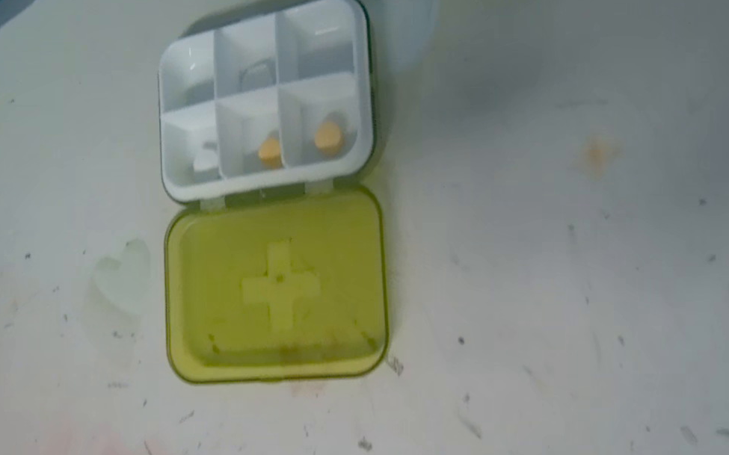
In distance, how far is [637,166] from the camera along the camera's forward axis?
18.3 centimetres

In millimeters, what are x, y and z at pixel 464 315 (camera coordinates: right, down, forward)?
(38, 32, 191)

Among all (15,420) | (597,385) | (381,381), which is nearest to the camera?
(597,385)

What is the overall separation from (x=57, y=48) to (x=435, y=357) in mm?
247

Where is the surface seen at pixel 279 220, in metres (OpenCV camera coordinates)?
(-0.036, -0.002, 0.215)

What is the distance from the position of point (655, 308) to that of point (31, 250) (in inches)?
11.31

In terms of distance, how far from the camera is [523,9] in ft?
0.665

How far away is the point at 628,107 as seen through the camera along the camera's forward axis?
187 mm

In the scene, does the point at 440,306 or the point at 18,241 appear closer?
the point at 440,306

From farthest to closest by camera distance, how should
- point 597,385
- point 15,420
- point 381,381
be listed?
point 15,420
point 381,381
point 597,385

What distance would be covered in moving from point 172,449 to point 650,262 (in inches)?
8.19

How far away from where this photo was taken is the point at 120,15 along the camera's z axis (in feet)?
0.867

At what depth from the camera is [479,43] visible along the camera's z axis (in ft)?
0.673

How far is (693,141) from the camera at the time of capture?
17.9 cm

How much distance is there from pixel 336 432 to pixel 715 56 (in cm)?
18.7

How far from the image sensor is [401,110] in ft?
0.691

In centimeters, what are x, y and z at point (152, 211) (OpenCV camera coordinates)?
(-10.1, -0.6, 24.1)

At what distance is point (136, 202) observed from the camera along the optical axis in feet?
0.803

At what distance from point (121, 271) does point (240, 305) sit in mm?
69

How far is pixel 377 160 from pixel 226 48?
8.2cm

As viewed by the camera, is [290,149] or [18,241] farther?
[18,241]

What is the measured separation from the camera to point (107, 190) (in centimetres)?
25.1
